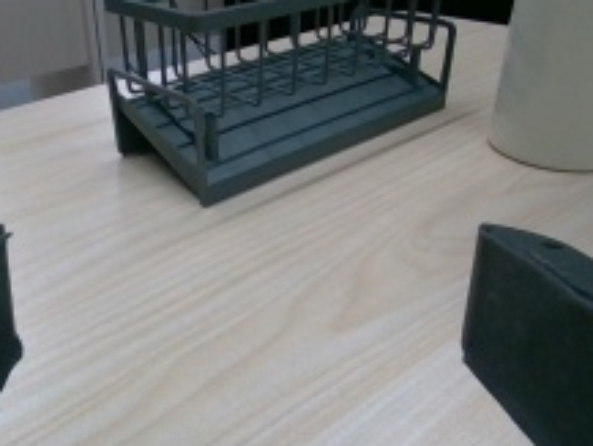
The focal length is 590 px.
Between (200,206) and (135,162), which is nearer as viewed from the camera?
(200,206)

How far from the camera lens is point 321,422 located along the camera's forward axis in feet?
0.669

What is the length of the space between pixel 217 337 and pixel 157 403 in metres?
0.040

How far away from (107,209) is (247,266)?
0.097 m

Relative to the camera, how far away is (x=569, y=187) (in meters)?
0.362

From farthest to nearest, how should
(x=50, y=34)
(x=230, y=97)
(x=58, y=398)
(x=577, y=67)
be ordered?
1. (x=50, y=34)
2. (x=230, y=97)
3. (x=577, y=67)
4. (x=58, y=398)

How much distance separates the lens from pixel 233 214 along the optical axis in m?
0.320

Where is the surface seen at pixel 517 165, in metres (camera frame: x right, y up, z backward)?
(0.131, 0.035, -0.387)

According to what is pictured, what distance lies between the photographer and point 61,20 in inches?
61.92

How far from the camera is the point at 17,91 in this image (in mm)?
2206

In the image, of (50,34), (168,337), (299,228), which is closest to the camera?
(168,337)

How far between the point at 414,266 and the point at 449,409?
0.084 m

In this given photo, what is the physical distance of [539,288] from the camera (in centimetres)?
8.6

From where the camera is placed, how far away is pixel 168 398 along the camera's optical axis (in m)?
0.207

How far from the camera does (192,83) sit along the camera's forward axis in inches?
15.26

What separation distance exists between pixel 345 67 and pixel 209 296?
0.253m

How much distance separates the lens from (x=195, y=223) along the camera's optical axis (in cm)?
31.1

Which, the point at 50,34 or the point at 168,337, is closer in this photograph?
the point at 168,337

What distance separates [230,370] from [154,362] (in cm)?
2.9

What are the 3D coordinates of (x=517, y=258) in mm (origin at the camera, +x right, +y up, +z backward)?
(31, -5, -91)

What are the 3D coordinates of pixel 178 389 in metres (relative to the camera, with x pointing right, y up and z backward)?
(-0.043, -0.060, -0.211)

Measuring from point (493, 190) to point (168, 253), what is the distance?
0.617ft

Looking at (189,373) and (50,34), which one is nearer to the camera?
(189,373)
